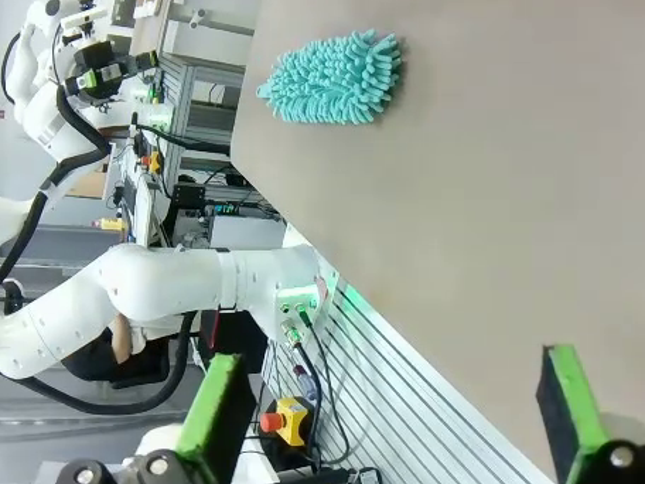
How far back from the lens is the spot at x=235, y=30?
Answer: About 2.767 m.
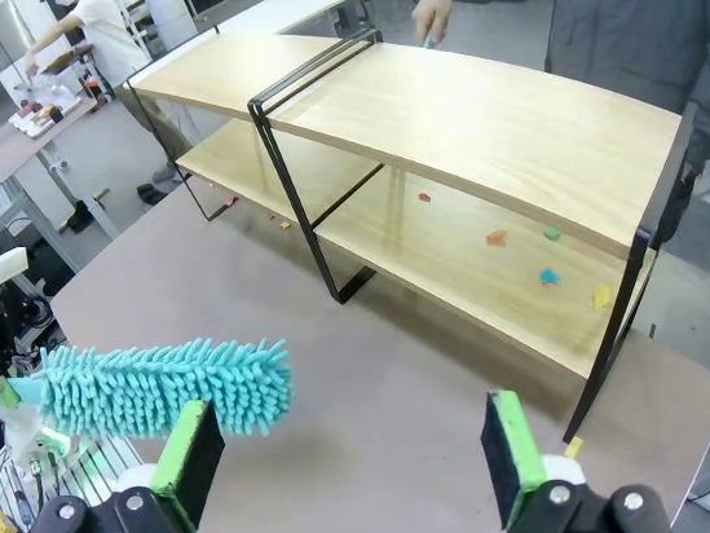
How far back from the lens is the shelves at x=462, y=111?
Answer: About 0.409 m.
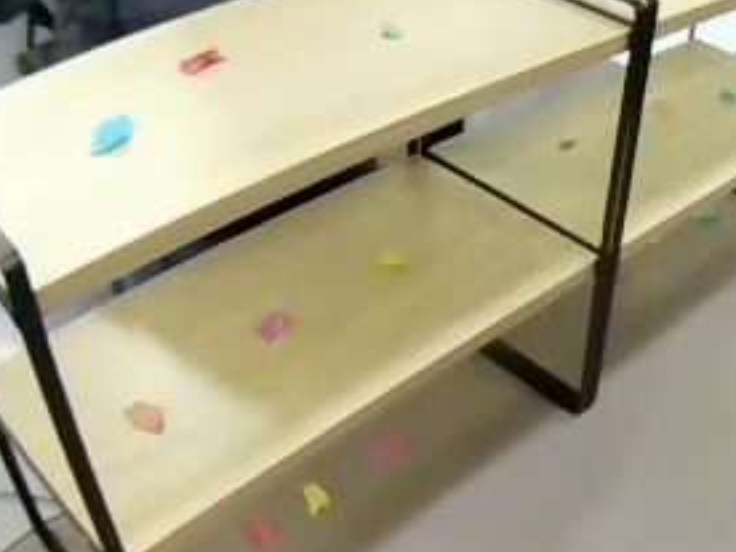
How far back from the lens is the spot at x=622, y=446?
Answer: About 0.750 m.
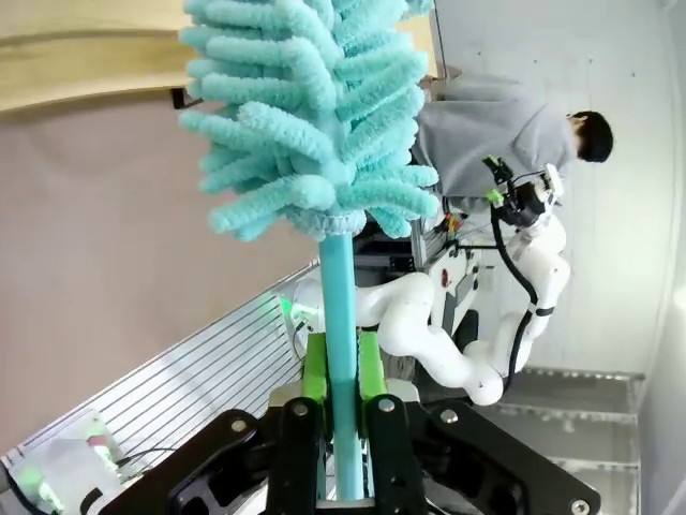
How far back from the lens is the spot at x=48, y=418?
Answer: About 0.419 m.
